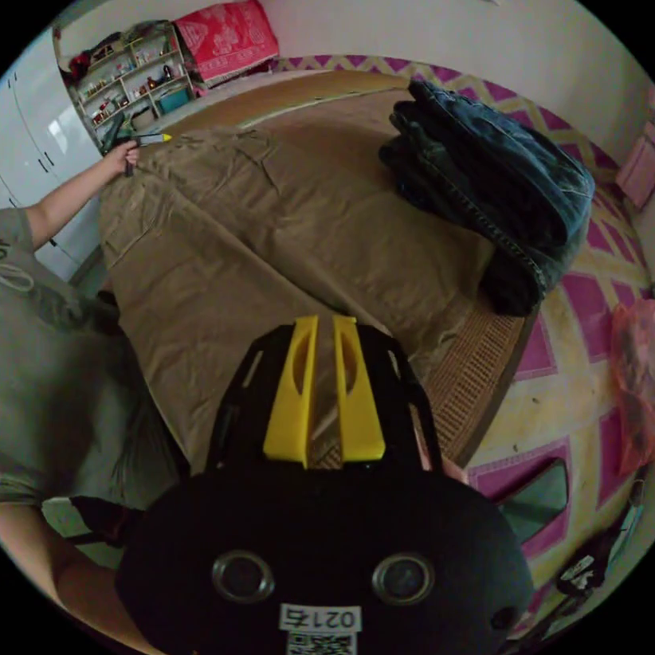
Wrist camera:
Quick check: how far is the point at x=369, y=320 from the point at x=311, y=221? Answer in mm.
189
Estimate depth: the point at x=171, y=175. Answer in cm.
45.9
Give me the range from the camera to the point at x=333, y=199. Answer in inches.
13.9
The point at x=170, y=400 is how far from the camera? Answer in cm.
24.9
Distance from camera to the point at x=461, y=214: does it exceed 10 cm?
yes
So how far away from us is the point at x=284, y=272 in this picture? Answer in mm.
296
